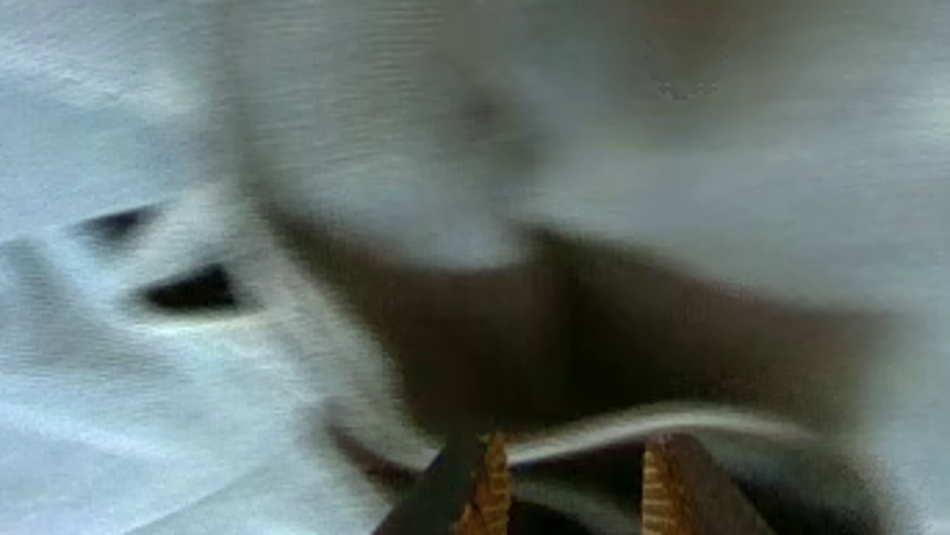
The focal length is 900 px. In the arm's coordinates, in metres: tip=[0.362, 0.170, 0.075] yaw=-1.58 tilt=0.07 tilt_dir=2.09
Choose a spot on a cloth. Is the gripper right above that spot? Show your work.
Cloth: at (796, 34)
Where the gripper would land: (593, 211)
Gap right in the picture ≈ 0.030 m
Gap up in the picture ≈ 0.030 m
Picture right, in the arm's axes = (cos(yaw), sin(yaw)) = (cos(-1.58), sin(-1.58)) = (-0.009, -1.000)
Picture up, in the arm's axes = (-sin(yaw), cos(yaw)) = (1.000, -0.009)
Move = gap right × picture right + gap up × picture up = 0.030 × (-0.009, -1.000) + 0.030 × (1.000, -0.009) = (0.030, -0.030) m
Target = tip + move = (0.362, 0.170) + (0.030, -0.030) = (0.392, 0.140) m
Length of the move = √(0.030² + (-0.030)²) = 0.042 m
Lined up (within 0.02 m)? 0.042 ≥ 0.02, so no
